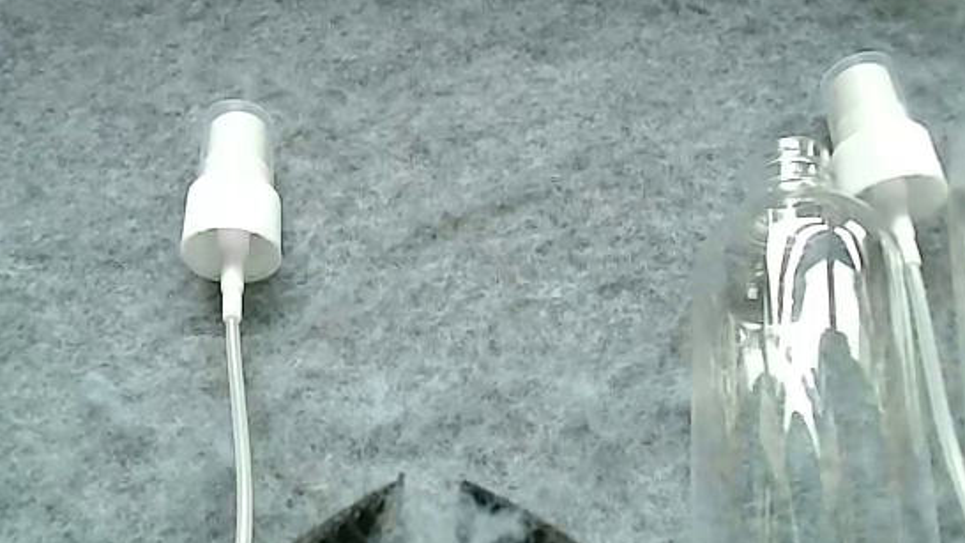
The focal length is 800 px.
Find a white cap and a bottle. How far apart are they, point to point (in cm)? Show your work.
White cap: at (882, 144), depth ≈ 18.9 cm
Bottle: at (815, 533), depth ≈ 16.7 cm
Offset across the image ≈ 9.1 cm
Depth offset = 18.9 − 16.7 = 2.2 cm
Straight-line distance = √(offset across the image² + depth offset²) = √(9.1² + 2.2²) = 9.4 cm
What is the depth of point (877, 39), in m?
0.225
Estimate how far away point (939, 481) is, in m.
0.171
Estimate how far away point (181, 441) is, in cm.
18.4
